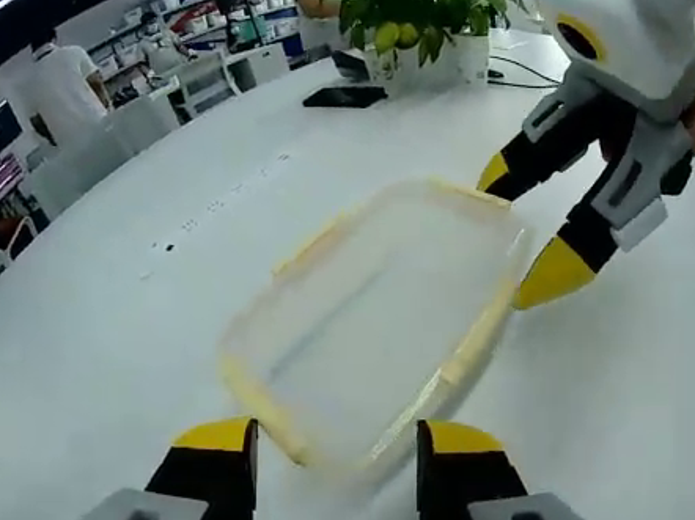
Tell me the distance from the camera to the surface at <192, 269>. roughly 316 millimeters
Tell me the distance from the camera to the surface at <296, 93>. roughly 733 millimeters
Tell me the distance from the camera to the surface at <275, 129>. roughly 558 millimeters
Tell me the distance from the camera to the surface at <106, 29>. roughly 3089 millimeters
